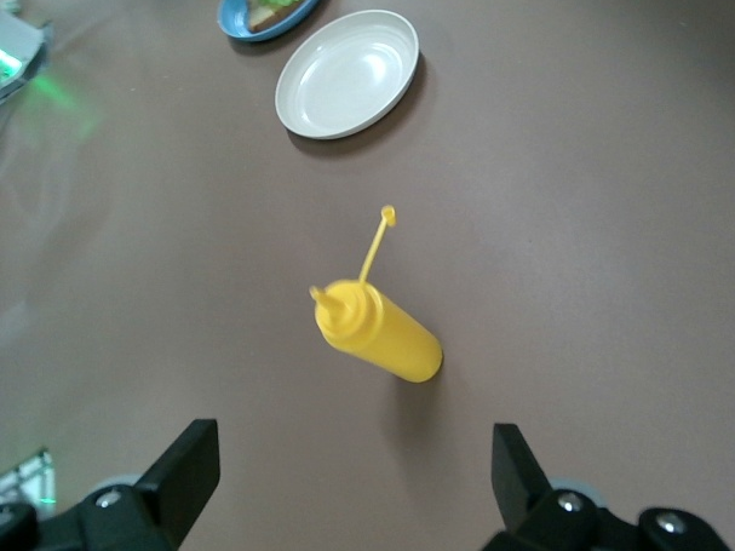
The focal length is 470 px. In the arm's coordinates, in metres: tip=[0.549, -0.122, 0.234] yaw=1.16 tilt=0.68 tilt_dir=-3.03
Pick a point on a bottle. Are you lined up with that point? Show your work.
Bottle: at (361, 323)
Where the gripper would land, going straight down: (490, 463)
Offset right in the picture ≈ -0.045 m
Offset up in the picture ≈ 0.076 m
Picture right, in the arm's axes = (cos(yaw), sin(yaw)) = (cos(1.16), sin(1.16)) = (0.399, 0.917)
Picture up, in the arm's axes = (-sin(yaw), cos(yaw)) = (-0.917, 0.399)
Move = offset right * picture right + offset up * picture up = -0.045 * (0.399, 0.917) + 0.076 * (-0.917, 0.399) = (-0.088, -0.011) m
New position = tip + move = (0.549, -0.122) + (-0.088, -0.011) = (0.461, -0.133) m
Distance to move = sqrt((-0.088)^2 + (-0.011)^2) = 0.089 m
Lined up (within 0.02 m)? 0.089 >= 0.02, so no
